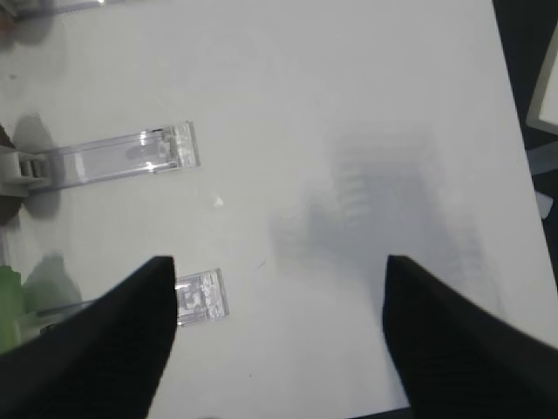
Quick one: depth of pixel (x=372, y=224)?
That's 351 millimetres.
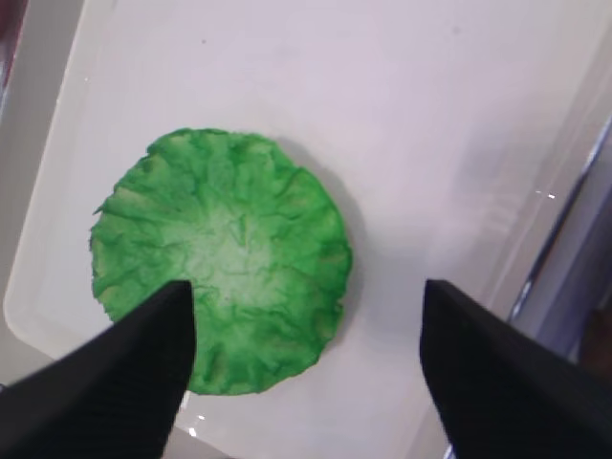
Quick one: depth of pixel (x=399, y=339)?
That's 212 millimetres.
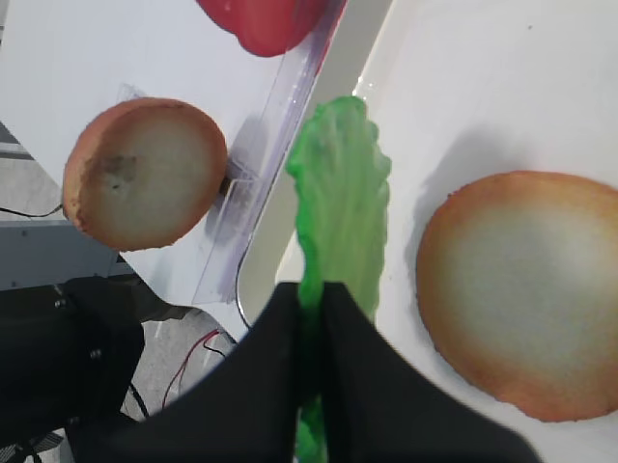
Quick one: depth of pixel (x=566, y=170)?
That's 194 millimetres.
